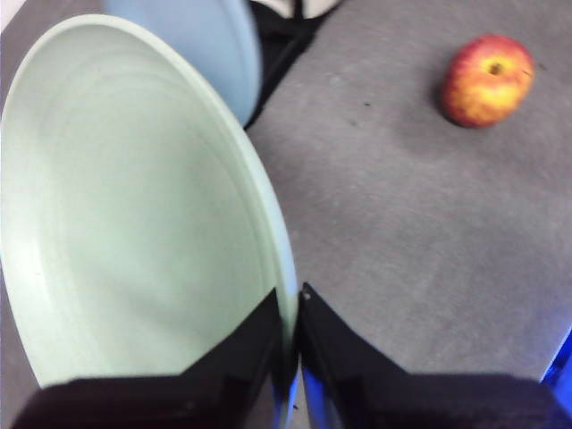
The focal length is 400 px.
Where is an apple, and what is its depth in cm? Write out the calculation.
Pixel: (489, 76)
Edge pixels: (453, 59), (519, 103)
Size in pixels = sqrt((519 - 453)^2 + (103 - 59)^2) = 79 px
Real size ≈ 6.6 cm
Distance = focal length * real size / size in pixels = 400 * 6.6 / 79 = 33.4 cm
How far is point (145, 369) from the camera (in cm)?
18.6
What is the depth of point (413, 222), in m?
0.383
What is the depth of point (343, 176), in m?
0.411
